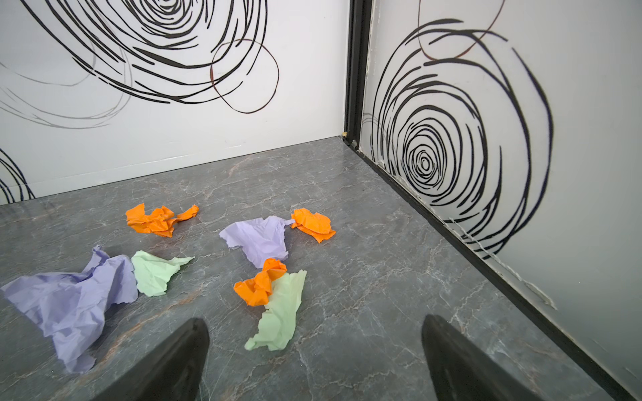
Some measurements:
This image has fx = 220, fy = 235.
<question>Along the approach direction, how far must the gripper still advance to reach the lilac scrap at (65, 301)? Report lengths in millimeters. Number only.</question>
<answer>79</answer>
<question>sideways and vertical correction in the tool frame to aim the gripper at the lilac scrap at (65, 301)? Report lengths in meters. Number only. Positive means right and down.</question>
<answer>(-0.216, 0.076)</answer>
